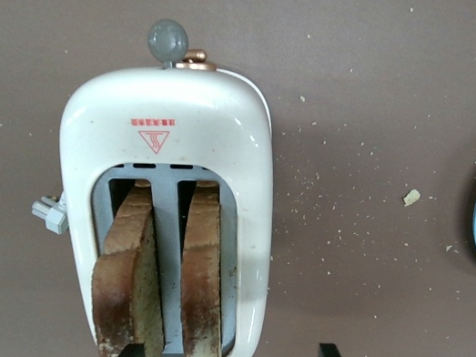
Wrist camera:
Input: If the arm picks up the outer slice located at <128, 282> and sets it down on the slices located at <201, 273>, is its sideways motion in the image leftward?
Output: no
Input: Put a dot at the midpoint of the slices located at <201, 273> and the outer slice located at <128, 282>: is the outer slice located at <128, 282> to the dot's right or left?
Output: left
